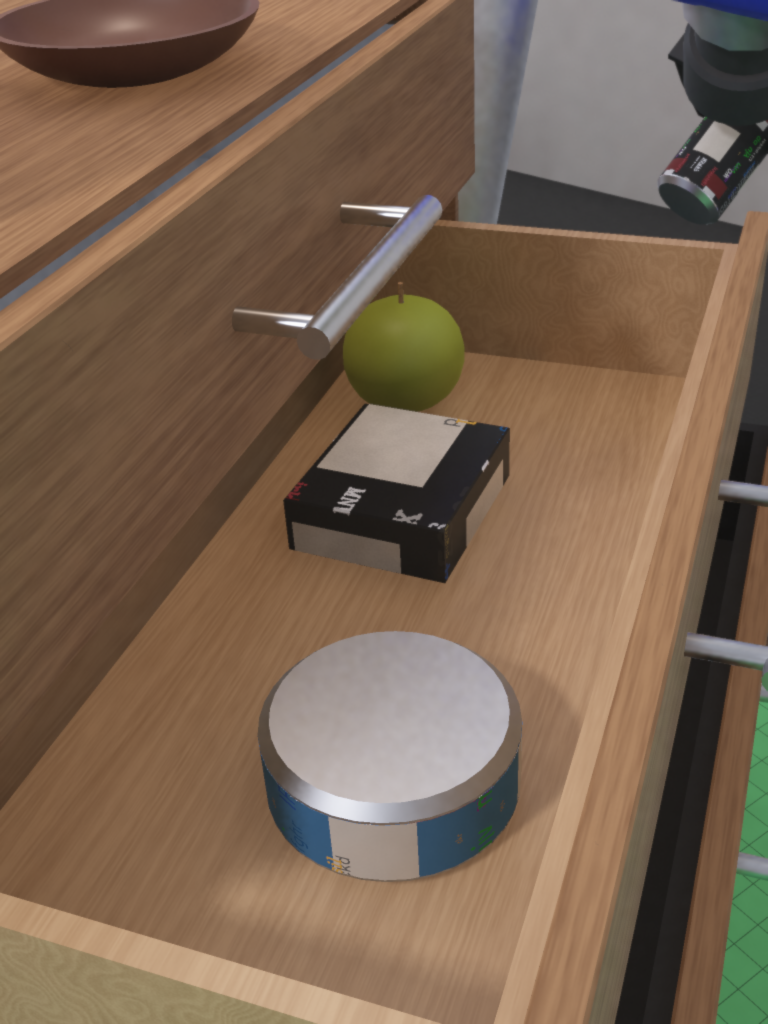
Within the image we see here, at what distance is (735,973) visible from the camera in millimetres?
561

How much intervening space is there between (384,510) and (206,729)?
118 millimetres

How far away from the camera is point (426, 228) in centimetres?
42.4

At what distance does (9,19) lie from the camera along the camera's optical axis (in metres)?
0.42

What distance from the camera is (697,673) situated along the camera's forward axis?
577 mm

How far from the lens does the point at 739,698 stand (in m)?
0.44

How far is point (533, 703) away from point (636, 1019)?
122 millimetres

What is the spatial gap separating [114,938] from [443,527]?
0.24m

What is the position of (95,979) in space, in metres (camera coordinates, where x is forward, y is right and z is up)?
(0.273, -0.067, -0.108)

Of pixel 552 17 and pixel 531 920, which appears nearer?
pixel 531 920

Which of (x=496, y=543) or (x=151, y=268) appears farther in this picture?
(x=496, y=543)

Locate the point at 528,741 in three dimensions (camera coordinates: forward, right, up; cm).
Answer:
(41.1, 5.0, -8.0)

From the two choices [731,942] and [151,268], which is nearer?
[151,268]

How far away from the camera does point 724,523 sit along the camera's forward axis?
2.158ft

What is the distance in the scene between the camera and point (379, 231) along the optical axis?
0.48 metres

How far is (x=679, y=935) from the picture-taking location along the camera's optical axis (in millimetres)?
376

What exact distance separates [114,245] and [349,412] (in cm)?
30.2
